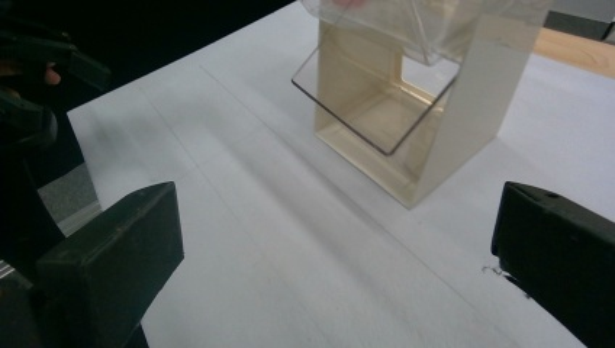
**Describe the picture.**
Between two dark gripper fingers, a cream, box-like plastic container with a clear flap stands on a white-covered table, with another dark device at the left edge.

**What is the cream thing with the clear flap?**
It looks like a plastic dispenser or bin with an open front.

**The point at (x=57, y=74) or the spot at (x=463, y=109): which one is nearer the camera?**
The spot at (x=463, y=109)

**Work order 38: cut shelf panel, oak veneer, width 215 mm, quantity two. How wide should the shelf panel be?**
The shelf panel should be 215 mm wide.

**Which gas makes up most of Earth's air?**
Nitrogen makes up most of Earth's air.

